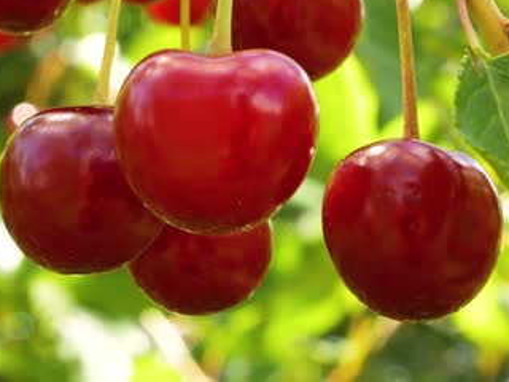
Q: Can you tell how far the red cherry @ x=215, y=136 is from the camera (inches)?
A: ~8 inches
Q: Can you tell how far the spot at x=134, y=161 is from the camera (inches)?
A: ~8 inches
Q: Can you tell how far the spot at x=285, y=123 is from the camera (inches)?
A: ~8 inches
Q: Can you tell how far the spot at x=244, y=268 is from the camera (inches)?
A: ~10 inches
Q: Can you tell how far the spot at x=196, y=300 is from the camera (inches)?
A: ~9 inches
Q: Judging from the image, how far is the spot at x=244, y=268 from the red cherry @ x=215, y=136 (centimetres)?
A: ~4 centimetres
